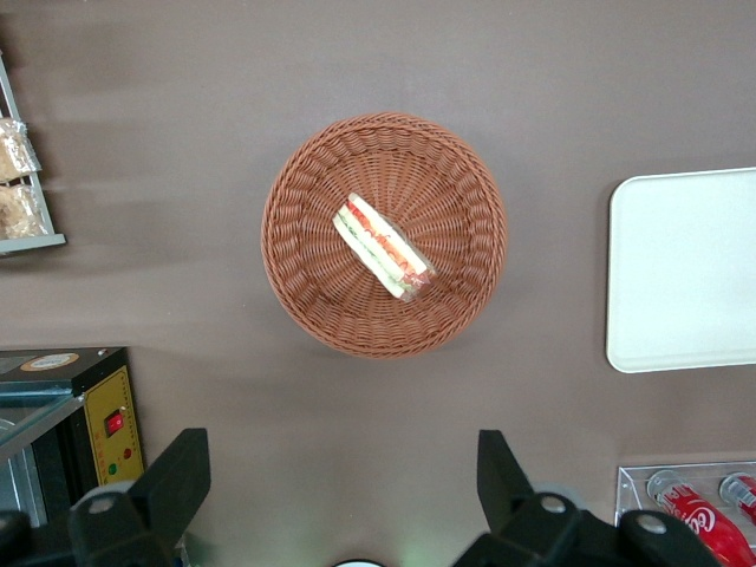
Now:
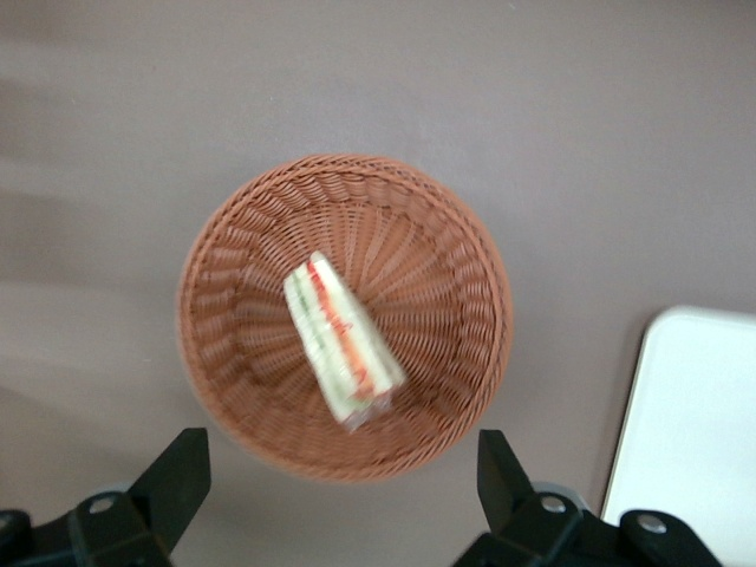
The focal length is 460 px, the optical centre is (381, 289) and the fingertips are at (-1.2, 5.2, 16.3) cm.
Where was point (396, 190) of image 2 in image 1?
[399, 134]
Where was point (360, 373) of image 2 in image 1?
[404, 263]
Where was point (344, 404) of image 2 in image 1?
[397, 286]
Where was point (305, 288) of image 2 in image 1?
[350, 221]
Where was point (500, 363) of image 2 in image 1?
[502, 244]
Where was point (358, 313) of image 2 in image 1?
[392, 227]
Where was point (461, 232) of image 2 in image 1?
[453, 154]
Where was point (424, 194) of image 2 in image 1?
[420, 132]
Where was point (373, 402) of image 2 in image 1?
[417, 282]
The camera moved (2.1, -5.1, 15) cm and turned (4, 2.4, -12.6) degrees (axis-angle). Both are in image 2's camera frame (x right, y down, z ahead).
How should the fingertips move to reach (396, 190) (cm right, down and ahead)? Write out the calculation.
Same point in image 1: (399, 134)
Lens distortion: small
Without the rotation = (399, 134) rotated by (-4, -2.4, 12.6) degrees = (409, 174)
Shift in y = 174 − 190 = -16 px
Pixels from centre = 174 − 289 = -115 px
Depth = (focal length × move down − pixels from centre × move ahead) ÷ shift = (460 × (-5.1) − (-115) × 15) ÷ (-16) = (-2346 − (-1725)) ÷ (-16) = -621 ÷ (-16) = 38.8 cm
Right of the camera = (x − centre x) × depth ÷ focal length = (396 − 381) × 38.8 ÷ 460 = 1.3 cm
Down from the camera = (y − centre y) × depth ÷ focal length = (190 − 289) × 38.8 ÷ 460 = -8.4 cm
From the fingertips = (right, down, depth) − fingertips = (1.3, -8.4, 38.8) − (-1.2, 5.2, 16.3) = (2.5, -13.6, 22.5) cm
If I closed now, would that point be between the fingertips? no
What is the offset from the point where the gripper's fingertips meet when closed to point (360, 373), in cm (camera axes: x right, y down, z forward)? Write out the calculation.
Same point in image 1: (404, 263)
Lens distortion: small
Without the rotation = (404, 263) rotated by (-4, -2.4, 12.6) degrees = (386, 298)
Shift in y = 298 − 373 = -75 px
Pixels from centre = 298 − 289 = 9 px
Depth = (focal length × move down − pixels from centre × move ahead) ÷ shift = (460 × (-5.1) − 9 × 15) ÷ (-75) = (-2346 − 135) ÷ (-75) = -2481 ÷ (-75) = 33.1 cm
Right of the camera = (x − centre x) × depth ÷ focal length = (360 − 381) × 33.1 ÷ 460 = -1.5 cm
Down from the camera = (y − centre y) × depth ÷ focal length = (373 − 289) × 33.1 ÷ 460 = 6.0 cm
From the fingertips = (right, down, depth) − fingertips = (-1.5, 6.0, 33.1) − (-1.2, 5.2, 16.3) = (-0.3, 0.8, 16.8) cm
If I closed now, would that point be between the fingertips? no
